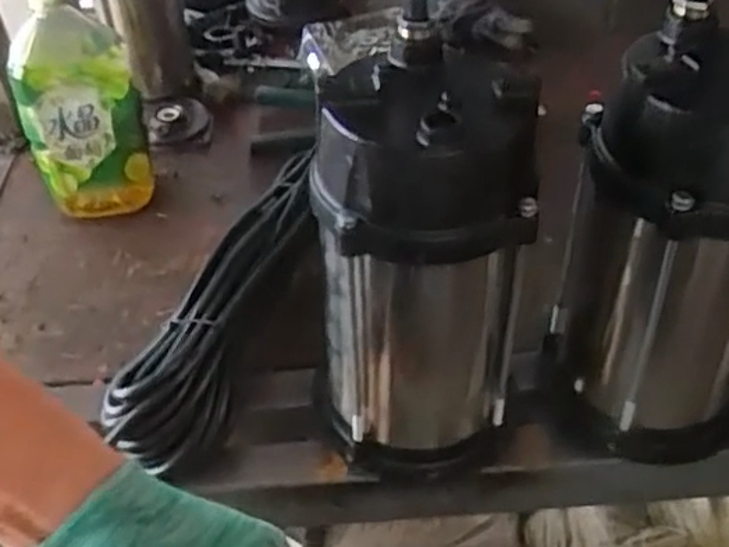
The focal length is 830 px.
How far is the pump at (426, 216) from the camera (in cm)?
49.5
